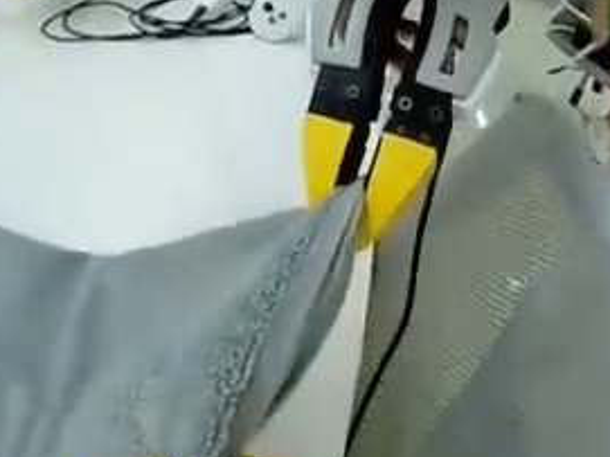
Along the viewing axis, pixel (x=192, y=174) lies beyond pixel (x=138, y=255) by 0.074 metres.
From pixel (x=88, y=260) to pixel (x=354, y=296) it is 0.194 metres.
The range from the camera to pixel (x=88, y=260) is 0.319 metres.
